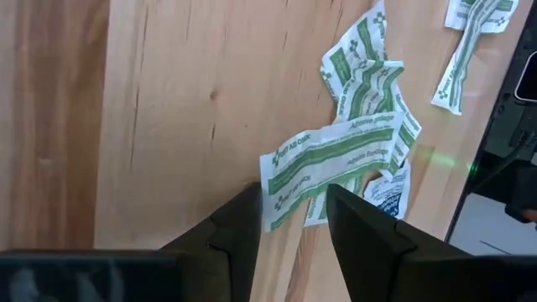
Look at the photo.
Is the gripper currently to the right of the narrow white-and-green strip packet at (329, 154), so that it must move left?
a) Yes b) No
b
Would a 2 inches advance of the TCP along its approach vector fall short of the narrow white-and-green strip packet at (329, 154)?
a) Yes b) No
b
